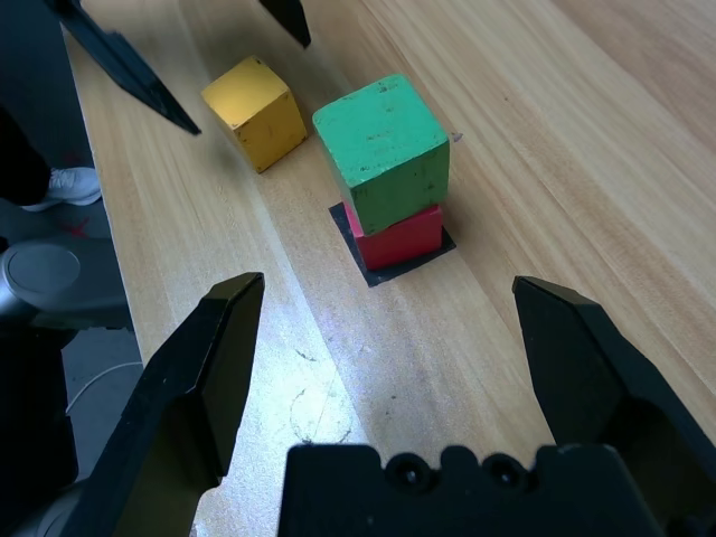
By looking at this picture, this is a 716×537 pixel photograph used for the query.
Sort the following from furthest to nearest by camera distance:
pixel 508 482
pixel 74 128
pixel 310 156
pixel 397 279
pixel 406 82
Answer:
pixel 74 128
pixel 310 156
pixel 397 279
pixel 406 82
pixel 508 482

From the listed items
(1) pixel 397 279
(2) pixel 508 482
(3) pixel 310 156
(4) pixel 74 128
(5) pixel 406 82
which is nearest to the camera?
(2) pixel 508 482

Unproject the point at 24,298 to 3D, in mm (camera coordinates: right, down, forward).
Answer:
(-270, 26, 358)

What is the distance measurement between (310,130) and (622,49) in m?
0.187

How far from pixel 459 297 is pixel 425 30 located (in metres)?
0.185

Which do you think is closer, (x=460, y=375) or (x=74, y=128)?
(x=460, y=375)

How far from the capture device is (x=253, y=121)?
0.233 metres

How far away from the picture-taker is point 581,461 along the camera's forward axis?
6.0 centimetres

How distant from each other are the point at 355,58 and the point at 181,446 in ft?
0.887

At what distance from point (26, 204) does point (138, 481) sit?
137.0cm

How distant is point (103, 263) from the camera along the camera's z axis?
1.299ft

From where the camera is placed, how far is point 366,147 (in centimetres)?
16.3

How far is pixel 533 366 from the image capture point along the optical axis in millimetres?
115

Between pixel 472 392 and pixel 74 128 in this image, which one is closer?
pixel 472 392

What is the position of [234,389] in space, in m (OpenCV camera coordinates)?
(-0.027, 0.028, 0.099)

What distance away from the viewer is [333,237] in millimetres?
239

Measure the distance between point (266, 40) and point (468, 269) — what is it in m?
0.218

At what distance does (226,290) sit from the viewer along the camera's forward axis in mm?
109

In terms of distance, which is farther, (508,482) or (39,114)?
(39,114)

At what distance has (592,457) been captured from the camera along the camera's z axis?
0.199 ft

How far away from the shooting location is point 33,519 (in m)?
0.298

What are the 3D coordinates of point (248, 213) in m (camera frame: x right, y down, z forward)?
(-0.060, -0.031, 0.255)

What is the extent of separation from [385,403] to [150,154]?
0.706ft
